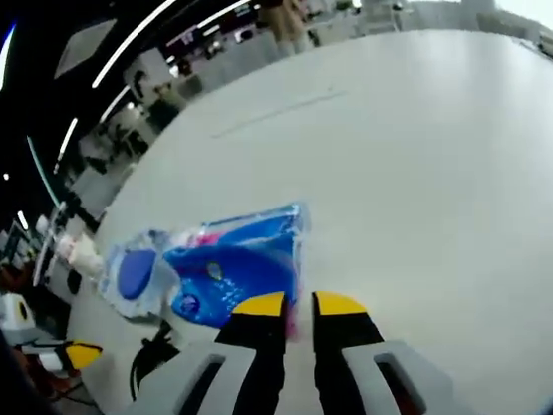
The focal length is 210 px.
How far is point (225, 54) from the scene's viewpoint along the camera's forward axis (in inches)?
33.65

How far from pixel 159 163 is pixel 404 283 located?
1.910ft

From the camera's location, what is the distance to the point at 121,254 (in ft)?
0.92

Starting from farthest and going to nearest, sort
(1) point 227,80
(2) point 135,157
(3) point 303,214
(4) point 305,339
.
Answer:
(2) point 135,157 → (1) point 227,80 → (3) point 303,214 → (4) point 305,339

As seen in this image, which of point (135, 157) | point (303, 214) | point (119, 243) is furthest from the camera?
point (135, 157)

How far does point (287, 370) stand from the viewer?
0.11 metres

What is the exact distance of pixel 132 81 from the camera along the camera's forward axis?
8.610ft

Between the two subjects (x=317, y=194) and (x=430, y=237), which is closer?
(x=430, y=237)

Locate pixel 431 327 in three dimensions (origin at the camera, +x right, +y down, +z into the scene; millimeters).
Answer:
(91, 74, 86)

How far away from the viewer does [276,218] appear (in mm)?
189

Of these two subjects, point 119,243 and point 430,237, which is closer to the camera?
point 430,237

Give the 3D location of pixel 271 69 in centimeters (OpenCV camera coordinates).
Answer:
(-2.7, -51.1, 66.5)

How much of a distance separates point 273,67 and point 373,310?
0.82 meters

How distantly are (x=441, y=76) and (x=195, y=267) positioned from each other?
46.1cm

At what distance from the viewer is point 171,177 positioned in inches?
15.31

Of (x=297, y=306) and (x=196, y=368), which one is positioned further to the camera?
(x=297, y=306)

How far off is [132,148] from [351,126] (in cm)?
411.1

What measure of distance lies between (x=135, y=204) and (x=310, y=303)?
1.493 ft

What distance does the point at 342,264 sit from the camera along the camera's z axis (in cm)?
14.2

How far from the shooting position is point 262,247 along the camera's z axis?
14.7cm

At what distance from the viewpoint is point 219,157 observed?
336mm

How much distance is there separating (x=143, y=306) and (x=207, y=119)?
512 mm

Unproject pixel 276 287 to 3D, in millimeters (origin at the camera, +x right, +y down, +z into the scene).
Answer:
(-1, 57, 142)
